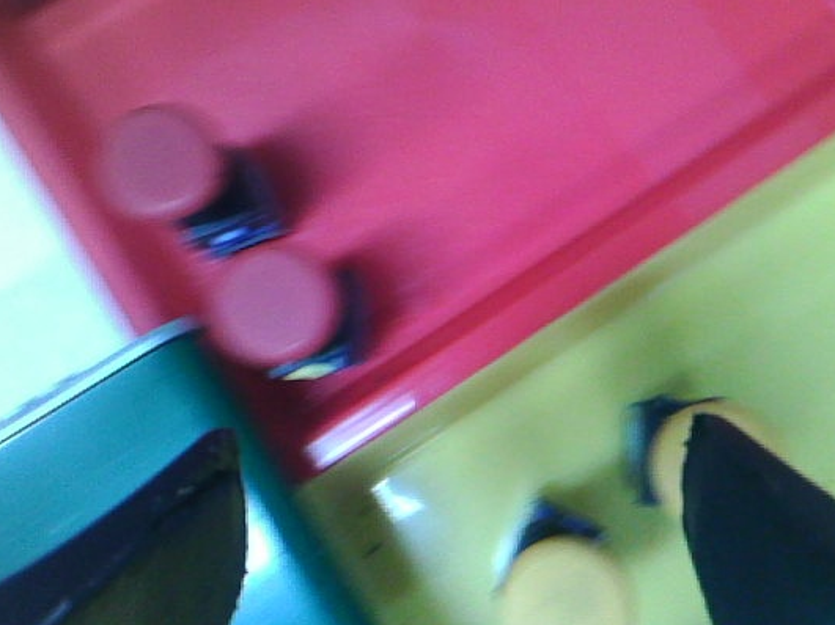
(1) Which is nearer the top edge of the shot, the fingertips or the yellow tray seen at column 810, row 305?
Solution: the yellow tray seen at column 810, row 305
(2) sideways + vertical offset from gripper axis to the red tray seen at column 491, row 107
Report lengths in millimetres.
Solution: 10mm right / 21mm up
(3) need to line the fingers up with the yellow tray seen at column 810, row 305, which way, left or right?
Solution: right
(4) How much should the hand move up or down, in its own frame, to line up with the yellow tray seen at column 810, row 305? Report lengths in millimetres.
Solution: 50mm down
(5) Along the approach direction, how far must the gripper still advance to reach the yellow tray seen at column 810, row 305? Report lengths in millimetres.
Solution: 186mm
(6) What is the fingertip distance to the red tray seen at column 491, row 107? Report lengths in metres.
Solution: 0.23m
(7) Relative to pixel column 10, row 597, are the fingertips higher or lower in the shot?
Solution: higher
